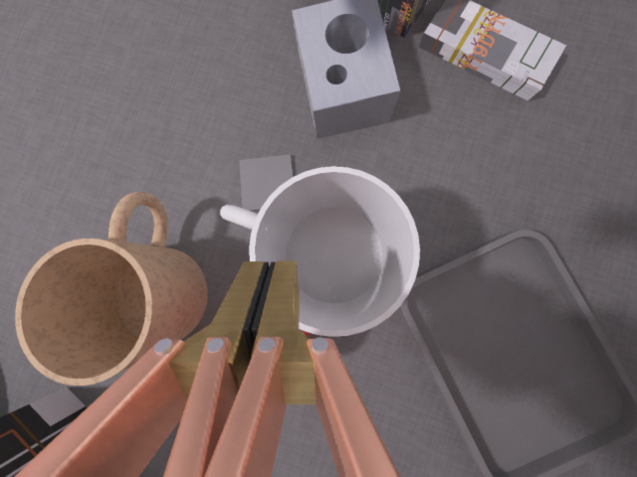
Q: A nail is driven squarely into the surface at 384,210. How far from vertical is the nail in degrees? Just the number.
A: 90
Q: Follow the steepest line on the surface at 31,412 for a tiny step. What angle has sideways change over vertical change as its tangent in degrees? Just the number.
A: 0
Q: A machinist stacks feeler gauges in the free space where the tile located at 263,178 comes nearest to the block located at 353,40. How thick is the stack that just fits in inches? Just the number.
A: 1.1
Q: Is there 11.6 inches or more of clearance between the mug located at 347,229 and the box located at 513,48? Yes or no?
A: no
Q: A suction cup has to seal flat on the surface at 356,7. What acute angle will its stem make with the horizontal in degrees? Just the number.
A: 90
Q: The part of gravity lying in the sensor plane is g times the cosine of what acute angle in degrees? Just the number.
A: 84
